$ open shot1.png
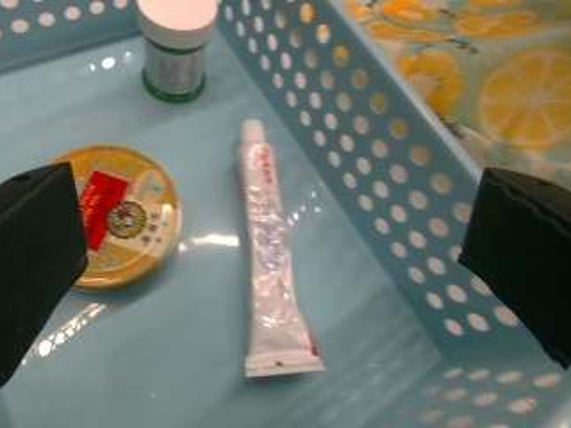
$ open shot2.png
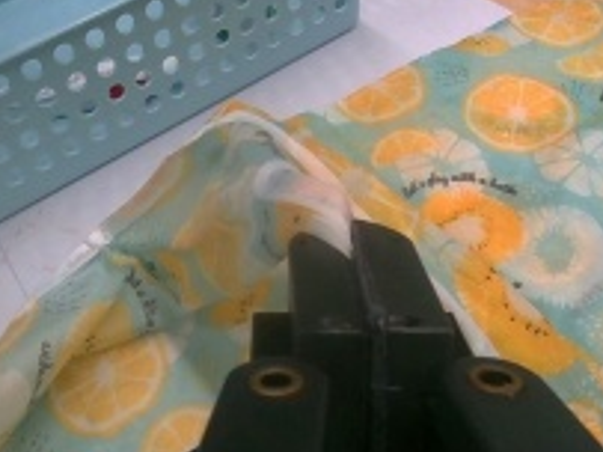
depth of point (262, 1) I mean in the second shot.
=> Around 32.1 cm.
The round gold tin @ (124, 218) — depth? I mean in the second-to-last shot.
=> Looks like 17.3 cm.
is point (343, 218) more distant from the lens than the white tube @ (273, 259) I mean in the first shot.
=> Yes
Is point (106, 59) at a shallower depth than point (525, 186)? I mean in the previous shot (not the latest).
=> No
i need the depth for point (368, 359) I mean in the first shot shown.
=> I'd say 20.0 cm.
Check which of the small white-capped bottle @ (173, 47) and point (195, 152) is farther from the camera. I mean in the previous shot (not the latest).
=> Looks like point (195, 152).
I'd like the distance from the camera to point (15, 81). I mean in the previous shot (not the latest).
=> The depth is 21.1 cm.
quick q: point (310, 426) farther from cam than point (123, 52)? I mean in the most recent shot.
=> No
